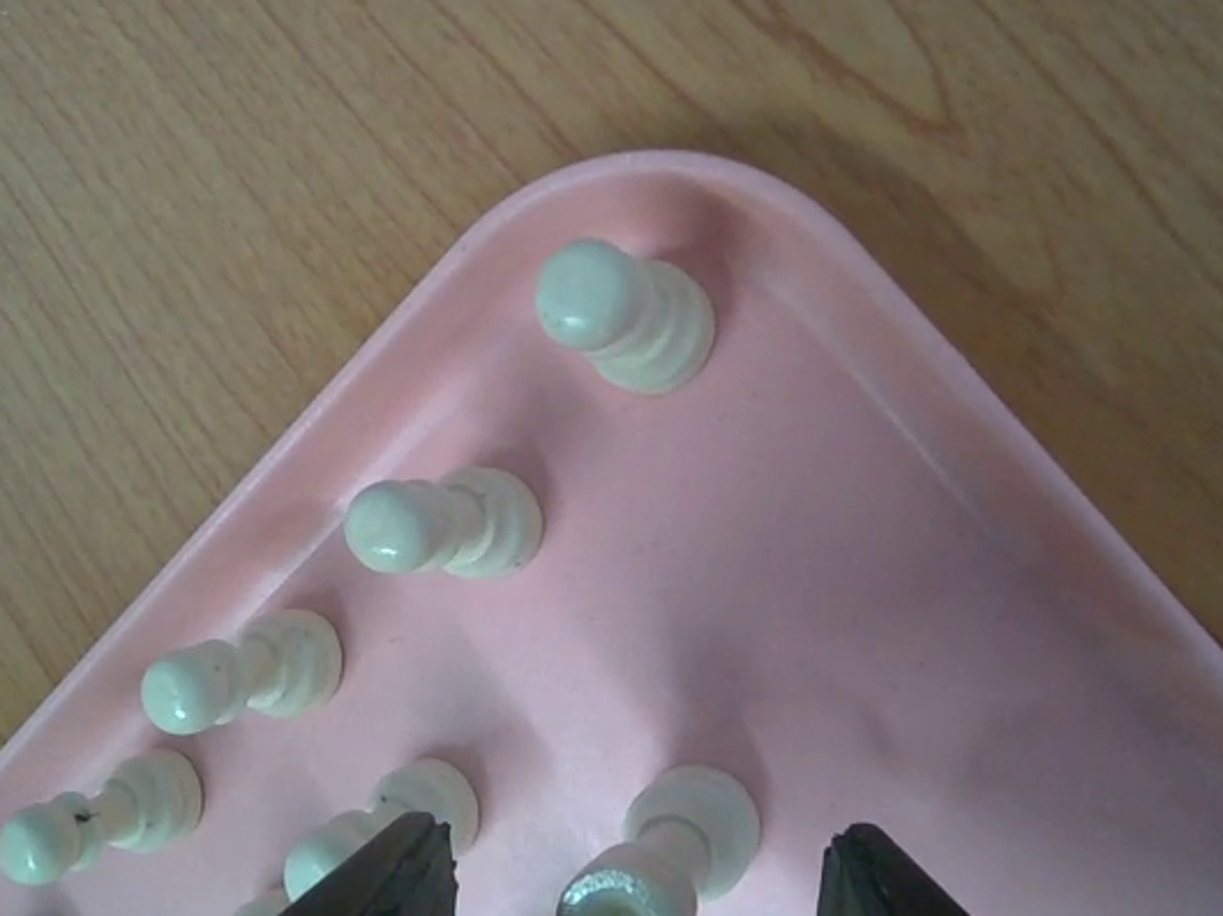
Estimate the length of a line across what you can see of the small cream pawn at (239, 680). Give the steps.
Real size ≈ 2.8 cm
Endpoints: (149, 717), (338, 641)
Apparent size = √((338 − 149)² + (717 − 641)²) = 204 px
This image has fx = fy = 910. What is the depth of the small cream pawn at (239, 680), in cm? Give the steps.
Distance = focal length × real size ÷ apparent size = 910 × 2.8 ÷ 204 = 12.5 cm
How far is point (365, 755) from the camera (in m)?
0.14
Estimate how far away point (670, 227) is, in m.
0.11
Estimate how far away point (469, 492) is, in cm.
11.7
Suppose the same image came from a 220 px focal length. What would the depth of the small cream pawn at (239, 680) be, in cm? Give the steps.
Distance = focal length × real size ÷ apparent size = 220 × 2.8 ÷ 204 = 3.0 cm
